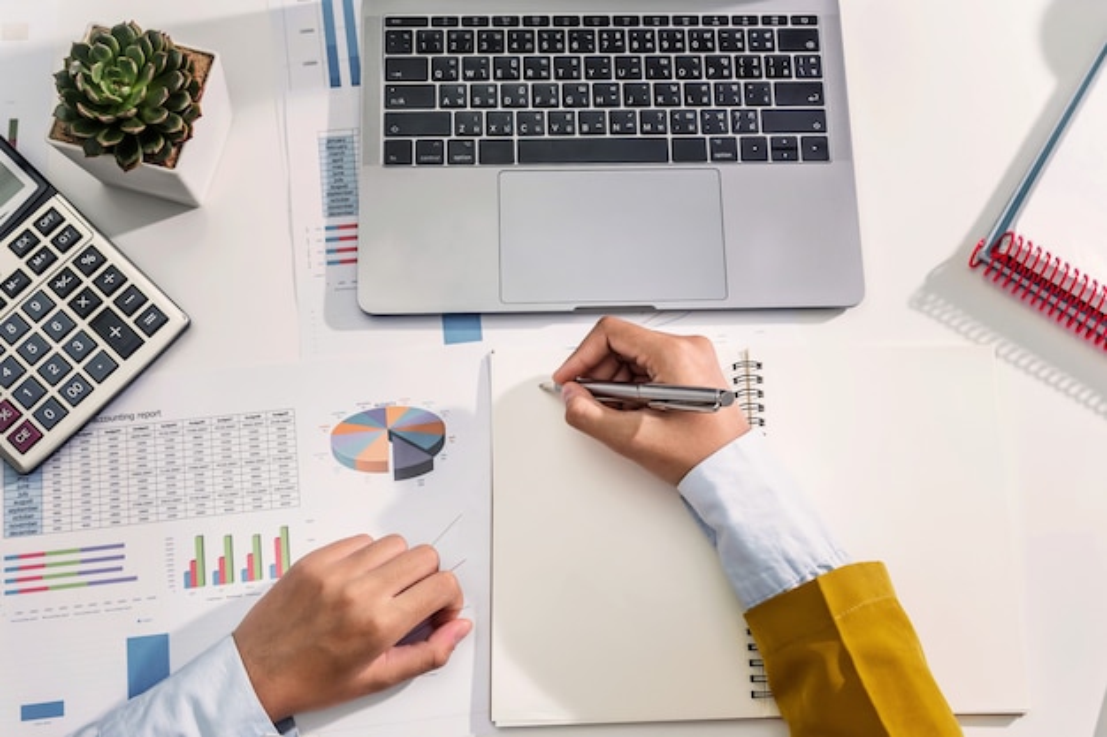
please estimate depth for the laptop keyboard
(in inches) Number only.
37.9
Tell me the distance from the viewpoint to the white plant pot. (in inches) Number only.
36.9
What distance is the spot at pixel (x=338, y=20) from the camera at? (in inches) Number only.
39.1
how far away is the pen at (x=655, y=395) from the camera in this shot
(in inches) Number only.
35.3
